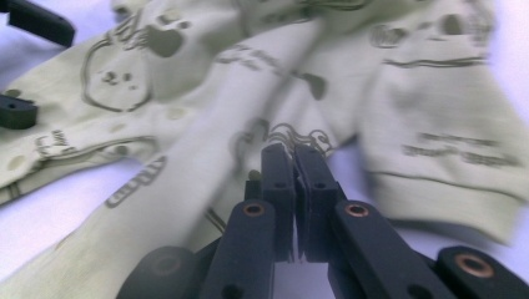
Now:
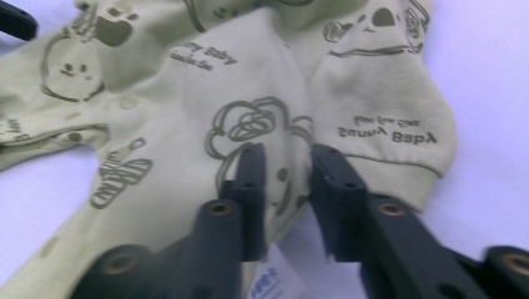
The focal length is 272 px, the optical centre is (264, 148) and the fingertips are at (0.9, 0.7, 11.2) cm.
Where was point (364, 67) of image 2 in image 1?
[432, 80]
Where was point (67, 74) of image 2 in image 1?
[110, 82]
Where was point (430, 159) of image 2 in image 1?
[509, 184]
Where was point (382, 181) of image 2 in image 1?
[457, 208]
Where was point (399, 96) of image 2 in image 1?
[471, 113]
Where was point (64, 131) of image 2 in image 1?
[110, 143]
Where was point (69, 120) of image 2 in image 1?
[115, 132]
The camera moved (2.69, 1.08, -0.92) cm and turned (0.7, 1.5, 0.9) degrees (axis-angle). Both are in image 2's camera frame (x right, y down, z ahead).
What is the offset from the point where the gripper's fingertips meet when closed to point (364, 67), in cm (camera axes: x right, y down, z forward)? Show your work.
Same point in image 1: (432, 80)
Lens distortion: small
Without the rotation = (432, 80) rotated by (-0.7, -1.5, -0.9) degrees = (421, 82)
Parallax in x = 421 - 364 = 57 px
Pixels from centre = 421 - 264 = 157 px
Depth = (focal length · move right - pixels from centre · move ahead) / parallax = (272 · 2.69 - 157 · (-0.92)) / 57 = (731.68 - (-144.44)) / 57 = 876.12 / 57 = 15.4 cm
Right of the camera = (x - centre x) · depth / focal length = (364 - 264) · 15.4 / 272 = 5.7 cm
Down from the camera = (y - centre y) · depth / focal length = (67 - 148) · 15.4 / 272 = -4.6 cm
Offset = (right, down, depth) - fingertips = (5.7, -4.6, 15.4) - (0.9, 0.7, 11.2) = (4.8, -5.3, 4.2) cm
Between the fingers? no
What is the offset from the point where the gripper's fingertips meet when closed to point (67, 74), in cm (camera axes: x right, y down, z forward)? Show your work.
Same point in image 1: (110, 82)
Lens distortion: small
Without the rotation = (110, 82) rotated by (-0.7, -1.5, -0.9) degrees = (100, 87)
Parallax in x = 100 - 67 = 33 px
Pixels from centre = 100 - 264 = -164 px
Depth = (focal length · move right - pixels from centre · move ahead) / parallax = (272 · 2.69 - (-164) · (-0.92)) / 33 = (731.68 - 150.88) / 33 = 580.8 / 33 = 17.6 cm
Right of the camera = (x - centre x) · depth / focal length = (67 - 264) · 17.6 / 272 = -12.7 cm
Down from the camera = (y - centre y) · depth / focal length = (74 - 148) · 17.6 / 272 = -4.8 cm
Offset = (right, down, depth) - fingertips = (-12.7, -4.8, 17.6) - (0.9, 0.7, 11.2) = (-13.6, -5.5, 6.4) cm
Between the fingers? no
